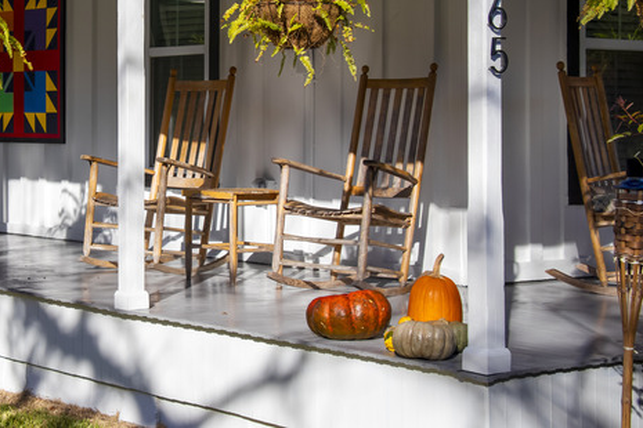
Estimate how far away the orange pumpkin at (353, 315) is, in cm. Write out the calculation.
Endpoints: (305, 315), (391, 315)
True size ≈ 30.5 cm
Apparent size = 391 - 305 = 86 px
Focal length ≈ 1240 px
Distance = focal length * true size / apparent size = 1240 * 30.5 / 86 = 439.8 cm
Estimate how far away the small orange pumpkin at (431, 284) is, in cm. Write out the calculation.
Endpoints: (439, 254), (439, 320)
True size ≈ 23.5 cm
Apparent size = 320 - 254 = 66 px
Distance = focal length * true size / apparent size = 1240 * 23.5 / 66 = 441.5 cm
